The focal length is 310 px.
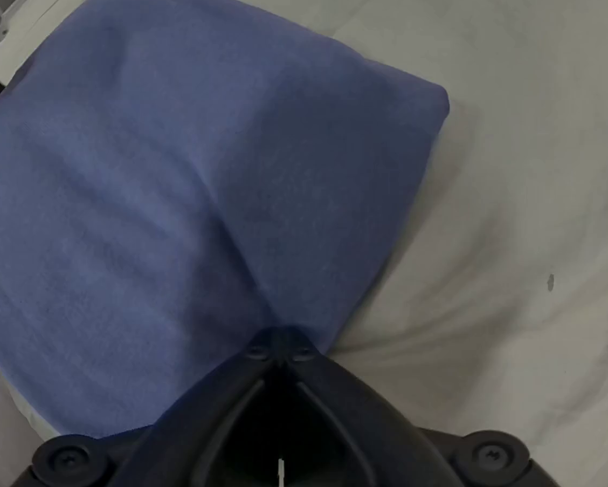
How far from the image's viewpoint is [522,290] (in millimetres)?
95

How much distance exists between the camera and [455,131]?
11.2 cm

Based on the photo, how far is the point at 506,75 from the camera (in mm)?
112

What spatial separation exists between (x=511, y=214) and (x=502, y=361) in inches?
2.16

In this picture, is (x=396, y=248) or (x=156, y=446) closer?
(x=156, y=446)

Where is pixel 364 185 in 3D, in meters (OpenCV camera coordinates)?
(0.024, -0.022, 0.118)

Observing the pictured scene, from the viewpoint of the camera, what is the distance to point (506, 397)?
9.3cm

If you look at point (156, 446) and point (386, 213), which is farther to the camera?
point (386, 213)

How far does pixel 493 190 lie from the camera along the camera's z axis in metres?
0.104

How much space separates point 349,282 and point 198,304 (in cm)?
6.0

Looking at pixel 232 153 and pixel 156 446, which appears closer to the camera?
pixel 156 446

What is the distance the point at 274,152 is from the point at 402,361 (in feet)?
0.311

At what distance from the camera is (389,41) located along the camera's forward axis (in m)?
0.125

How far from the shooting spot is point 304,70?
0.119 meters

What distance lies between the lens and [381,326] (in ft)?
0.354

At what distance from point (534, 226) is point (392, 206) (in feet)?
0.194

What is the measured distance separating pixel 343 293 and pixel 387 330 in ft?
0.073

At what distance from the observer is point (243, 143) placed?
120 mm

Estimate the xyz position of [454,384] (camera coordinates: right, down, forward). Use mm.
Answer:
(56, 54, 100)

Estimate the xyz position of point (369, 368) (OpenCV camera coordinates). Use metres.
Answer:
(0.025, 0.047, 0.108)

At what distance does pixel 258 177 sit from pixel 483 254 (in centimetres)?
9.2
